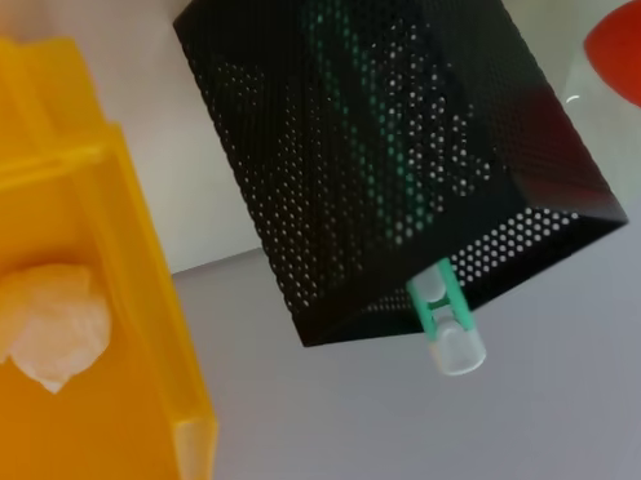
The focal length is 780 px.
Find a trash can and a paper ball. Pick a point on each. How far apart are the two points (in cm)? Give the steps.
Trash can: at (38, 444), depth ≈ 32.9 cm
Paper ball: at (43, 324), depth ≈ 30.4 cm
Difference in the image plane ≈ 5.4 cm
Depth difference = 32.9 − 30.4 = 2.5 cm
Straight-line distance = √(difference in the image plane² + depth difference²) = √(5.4² + 2.5²) = 6.0 cm
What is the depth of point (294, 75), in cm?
20.7
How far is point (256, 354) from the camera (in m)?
0.428
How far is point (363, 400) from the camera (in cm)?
43.6
